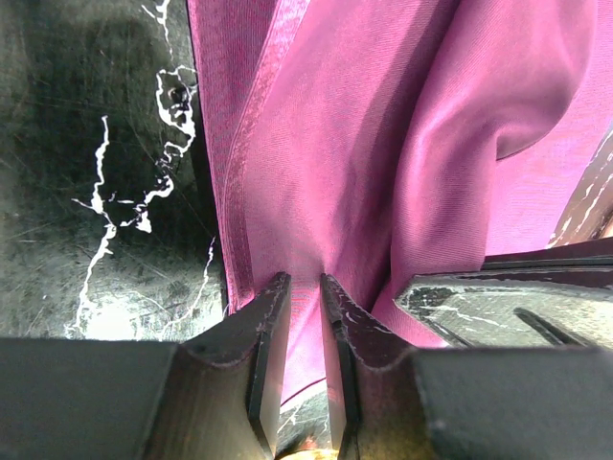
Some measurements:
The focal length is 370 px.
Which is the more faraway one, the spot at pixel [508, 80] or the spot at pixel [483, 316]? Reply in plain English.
Comparing how far the spot at pixel [508, 80] and the spot at pixel [483, 316] are from the camera, the farther is the spot at pixel [508, 80].

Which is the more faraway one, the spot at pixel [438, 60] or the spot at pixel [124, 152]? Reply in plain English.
Comparing how far the spot at pixel [438, 60] and the spot at pixel [124, 152] are from the camera, the farther is the spot at pixel [438, 60].

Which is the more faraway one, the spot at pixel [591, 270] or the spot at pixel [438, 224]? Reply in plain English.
Comparing how far the spot at pixel [591, 270] and the spot at pixel [438, 224] are from the camera, the farther is the spot at pixel [438, 224].

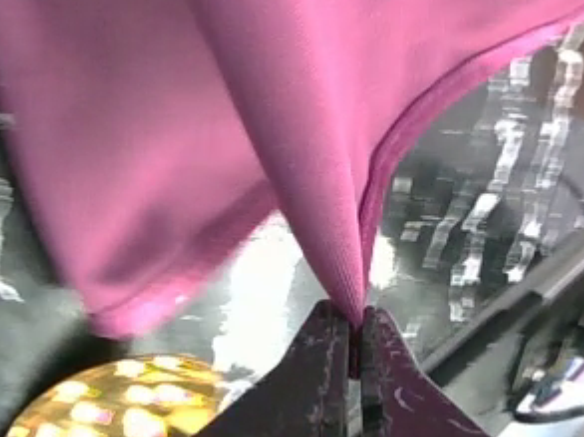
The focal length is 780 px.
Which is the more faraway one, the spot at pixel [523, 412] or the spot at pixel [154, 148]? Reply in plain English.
Comparing how far the spot at pixel [523, 412] and the spot at pixel [154, 148] are from the camera, the farther is the spot at pixel [523, 412].

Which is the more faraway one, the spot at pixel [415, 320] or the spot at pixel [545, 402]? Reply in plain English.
Comparing how far the spot at pixel [415, 320] and the spot at pixel [545, 402] are from the camera, the farther is the spot at pixel [545, 402].

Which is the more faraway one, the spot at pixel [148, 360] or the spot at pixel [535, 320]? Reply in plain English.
Comparing how far the spot at pixel [148, 360] and the spot at pixel [535, 320] are from the camera, the farther is the spot at pixel [535, 320].

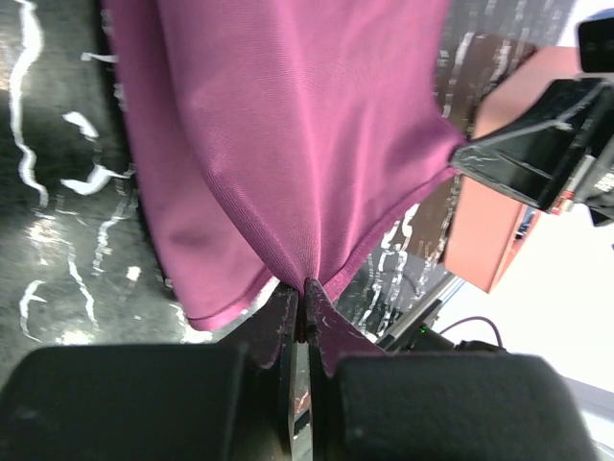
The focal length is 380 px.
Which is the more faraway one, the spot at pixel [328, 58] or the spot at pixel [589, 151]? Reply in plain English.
Comparing how far the spot at pixel [328, 58] and the spot at pixel [589, 151] are from the camera, the farther is the spot at pixel [589, 151].

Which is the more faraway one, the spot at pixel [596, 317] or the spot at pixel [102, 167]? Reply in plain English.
Comparing how far the spot at pixel [596, 317] and the spot at pixel [102, 167] are from the camera, the farther is the spot at pixel [596, 317].

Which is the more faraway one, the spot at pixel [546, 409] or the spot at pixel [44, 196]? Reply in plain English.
Comparing how far the spot at pixel [546, 409] and the spot at pixel [44, 196] are from the camera, the farther is the spot at pixel [44, 196].

